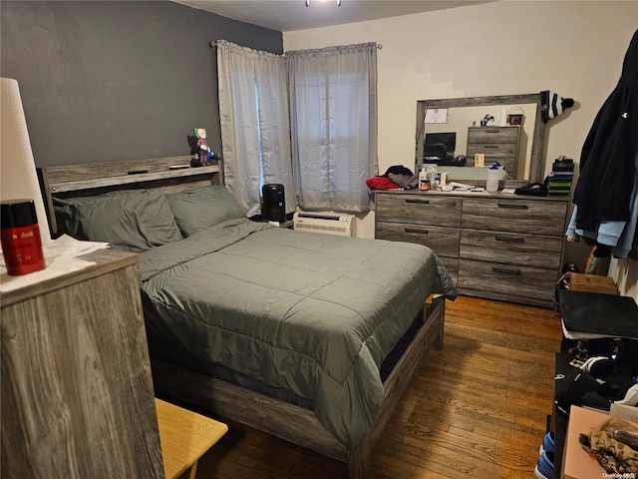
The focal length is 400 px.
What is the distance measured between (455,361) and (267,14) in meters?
3.23

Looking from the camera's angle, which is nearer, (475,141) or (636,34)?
(636,34)

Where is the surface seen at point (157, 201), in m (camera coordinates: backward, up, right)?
(-2.76, 0.26, -1.11)

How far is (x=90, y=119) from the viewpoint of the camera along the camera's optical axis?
268cm

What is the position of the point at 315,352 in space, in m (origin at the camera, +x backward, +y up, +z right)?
(-1.65, -0.46, -0.01)

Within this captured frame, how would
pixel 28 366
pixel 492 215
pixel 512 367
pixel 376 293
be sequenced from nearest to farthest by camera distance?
pixel 28 366
pixel 376 293
pixel 512 367
pixel 492 215

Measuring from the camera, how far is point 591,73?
3.19 meters

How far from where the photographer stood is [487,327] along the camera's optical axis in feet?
9.99

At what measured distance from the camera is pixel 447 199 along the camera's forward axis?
351 centimetres

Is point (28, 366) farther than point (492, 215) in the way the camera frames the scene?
No

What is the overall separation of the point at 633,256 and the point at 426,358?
1309 millimetres

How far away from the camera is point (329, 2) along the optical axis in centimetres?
331

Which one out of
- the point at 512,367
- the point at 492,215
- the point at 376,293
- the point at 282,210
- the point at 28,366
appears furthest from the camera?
the point at 282,210

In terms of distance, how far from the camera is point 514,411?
7.07 ft

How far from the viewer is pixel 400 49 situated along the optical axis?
385 cm

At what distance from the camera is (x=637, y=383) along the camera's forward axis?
1.53 m

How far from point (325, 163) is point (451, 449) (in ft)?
10.1

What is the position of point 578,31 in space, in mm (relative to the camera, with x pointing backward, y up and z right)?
(-3168, 1626, 2032)

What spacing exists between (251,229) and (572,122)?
2738 mm

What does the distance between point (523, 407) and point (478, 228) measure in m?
1.62

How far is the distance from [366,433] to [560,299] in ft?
4.39

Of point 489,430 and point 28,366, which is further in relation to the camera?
point 489,430

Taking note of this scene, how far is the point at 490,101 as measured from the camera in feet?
11.6
